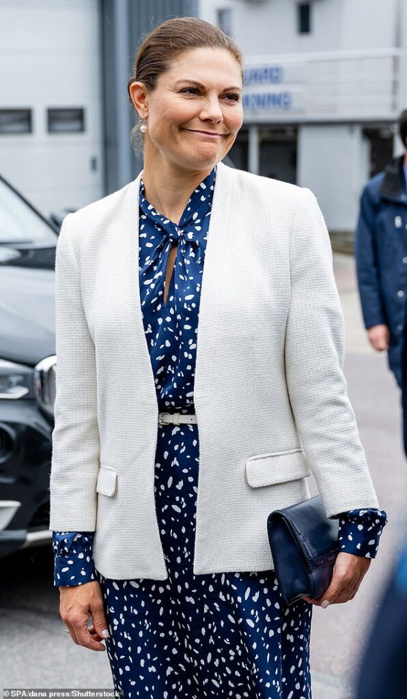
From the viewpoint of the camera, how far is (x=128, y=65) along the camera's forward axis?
10.6 meters

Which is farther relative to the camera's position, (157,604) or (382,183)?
(382,183)

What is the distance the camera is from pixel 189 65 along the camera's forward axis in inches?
85.4

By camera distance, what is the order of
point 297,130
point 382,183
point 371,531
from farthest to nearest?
point 297,130 → point 382,183 → point 371,531

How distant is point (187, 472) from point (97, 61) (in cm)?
956

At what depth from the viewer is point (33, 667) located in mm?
3740

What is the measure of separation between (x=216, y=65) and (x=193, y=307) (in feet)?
1.64

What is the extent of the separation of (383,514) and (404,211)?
11.4ft

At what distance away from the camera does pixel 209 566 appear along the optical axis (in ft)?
7.15

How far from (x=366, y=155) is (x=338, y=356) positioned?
75.3 feet

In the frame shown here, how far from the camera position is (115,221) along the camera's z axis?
2.32 meters

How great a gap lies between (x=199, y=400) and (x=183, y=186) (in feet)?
1.57

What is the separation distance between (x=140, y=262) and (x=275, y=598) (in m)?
0.76

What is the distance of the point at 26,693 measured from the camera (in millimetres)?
3564

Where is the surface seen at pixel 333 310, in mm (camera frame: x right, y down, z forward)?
(266, -80, 2176)

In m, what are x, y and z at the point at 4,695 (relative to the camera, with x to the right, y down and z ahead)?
(-0.67, 1.16, 3.57)

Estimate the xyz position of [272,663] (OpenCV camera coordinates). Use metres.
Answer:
(0.14, 0.64, 2.16)

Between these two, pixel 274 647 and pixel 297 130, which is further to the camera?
pixel 297 130

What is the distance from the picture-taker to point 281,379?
2.18m

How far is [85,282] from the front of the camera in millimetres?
2279

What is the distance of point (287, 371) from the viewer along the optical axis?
218 centimetres

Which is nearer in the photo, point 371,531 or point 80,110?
point 371,531

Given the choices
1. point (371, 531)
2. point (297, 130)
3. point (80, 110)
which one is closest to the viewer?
point (371, 531)
